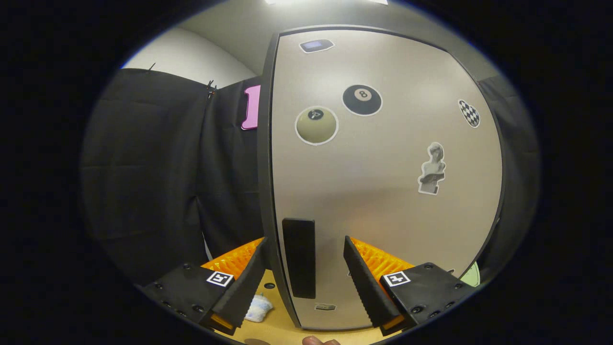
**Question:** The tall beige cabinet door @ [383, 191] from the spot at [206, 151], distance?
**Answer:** Approximately 91.2 centimeters.

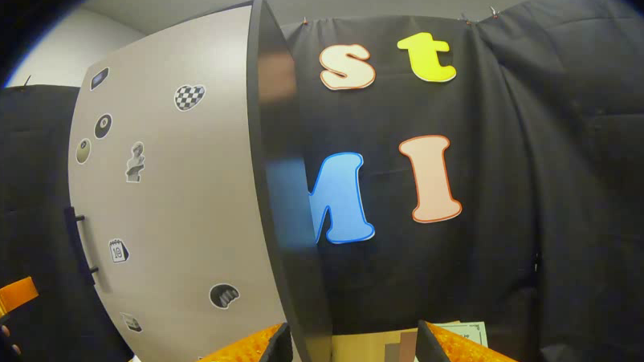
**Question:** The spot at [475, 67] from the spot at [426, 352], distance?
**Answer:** Approximately 108.8 centimeters.

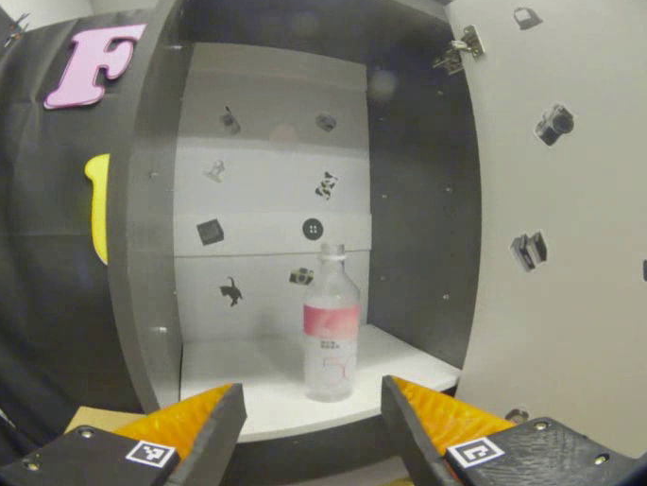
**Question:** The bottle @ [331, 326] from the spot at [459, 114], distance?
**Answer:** Approximately 35.2 centimeters.

